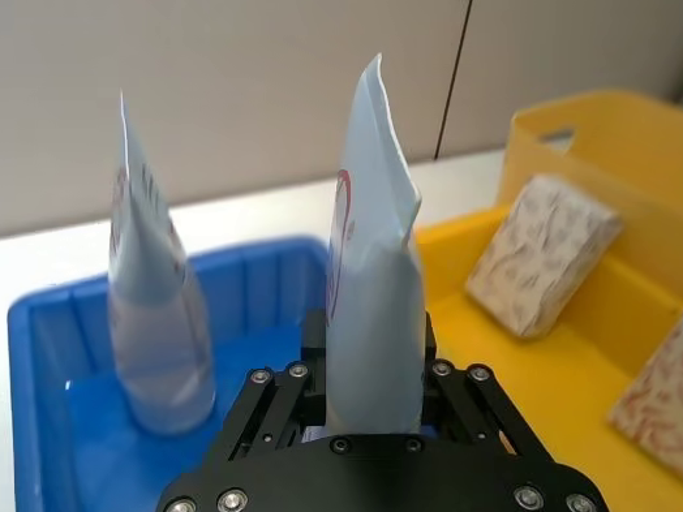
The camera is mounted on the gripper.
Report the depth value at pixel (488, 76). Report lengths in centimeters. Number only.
52.1
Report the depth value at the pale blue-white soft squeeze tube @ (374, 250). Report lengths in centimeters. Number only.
11.3
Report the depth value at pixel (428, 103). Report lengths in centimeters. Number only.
50.6
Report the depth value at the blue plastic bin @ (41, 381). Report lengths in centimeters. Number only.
24.4
